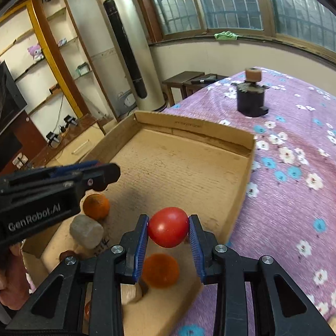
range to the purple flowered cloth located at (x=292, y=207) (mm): 141
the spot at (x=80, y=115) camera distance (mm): 1666
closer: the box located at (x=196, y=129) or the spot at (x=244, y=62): box located at (x=196, y=129)
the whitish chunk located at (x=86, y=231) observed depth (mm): 140
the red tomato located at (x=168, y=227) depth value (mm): 102
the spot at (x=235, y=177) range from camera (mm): 186
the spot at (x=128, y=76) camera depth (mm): 1600
